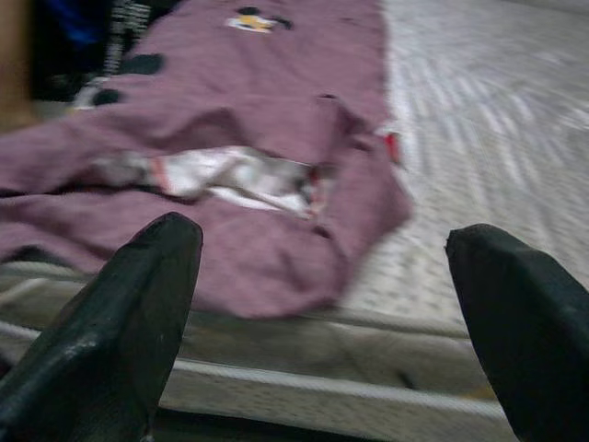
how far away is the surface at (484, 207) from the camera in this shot ~45.1 centimetres
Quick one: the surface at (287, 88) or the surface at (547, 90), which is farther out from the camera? the surface at (547, 90)
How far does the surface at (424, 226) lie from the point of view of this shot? ~41.3 centimetres
